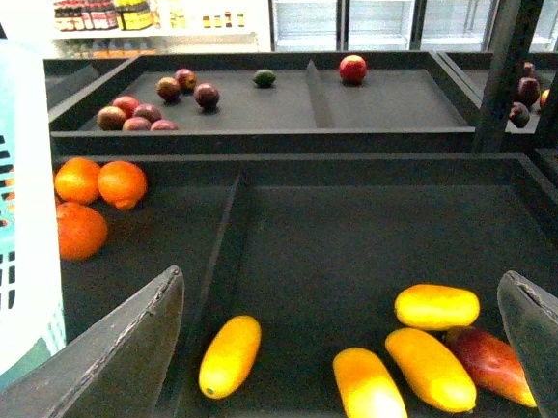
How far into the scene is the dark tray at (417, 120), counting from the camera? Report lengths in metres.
1.121m from the camera.
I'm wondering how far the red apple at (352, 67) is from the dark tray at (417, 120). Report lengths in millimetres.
It's about 392mm.
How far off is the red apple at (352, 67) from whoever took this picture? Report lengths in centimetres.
The red apple at (352, 67) sits about 138.4cm away.
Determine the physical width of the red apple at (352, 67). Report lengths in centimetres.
roughly 10.1cm
